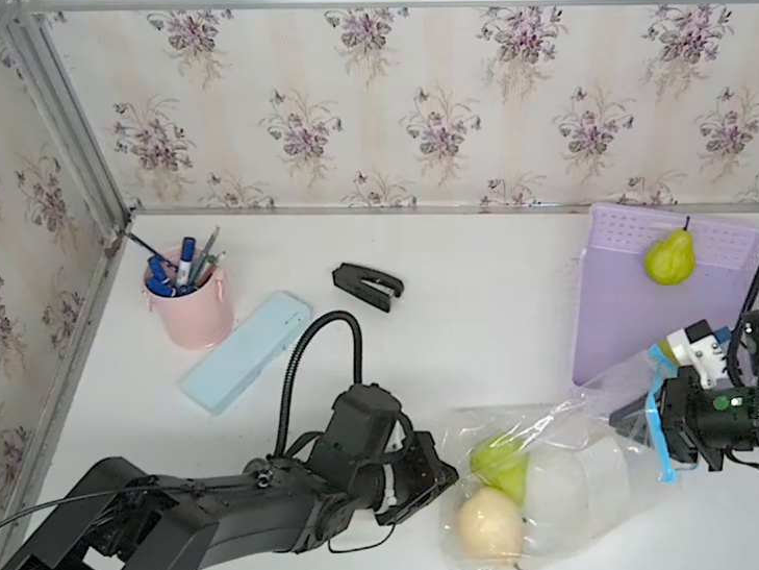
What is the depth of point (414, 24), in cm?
103.3
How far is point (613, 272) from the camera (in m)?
1.152
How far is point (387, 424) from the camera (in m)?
0.747
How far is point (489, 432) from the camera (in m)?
0.902
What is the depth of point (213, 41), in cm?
103.9
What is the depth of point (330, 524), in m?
0.689
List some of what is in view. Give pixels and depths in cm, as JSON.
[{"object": "black stapler", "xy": [352, 279], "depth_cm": 111.7}, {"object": "pink pen cup", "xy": [203, 317], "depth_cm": 102.8}, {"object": "blue pen", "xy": [188, 245], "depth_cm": 101.7}]
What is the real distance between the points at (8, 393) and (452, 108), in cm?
71.5
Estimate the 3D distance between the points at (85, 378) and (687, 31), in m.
0.951
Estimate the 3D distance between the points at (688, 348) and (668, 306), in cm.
30.7
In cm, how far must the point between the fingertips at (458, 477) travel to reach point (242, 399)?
31.0
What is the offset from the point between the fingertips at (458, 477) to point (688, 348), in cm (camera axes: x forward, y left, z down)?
-11.1, -24.0, -16.3
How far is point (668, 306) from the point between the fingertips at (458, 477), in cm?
40.7
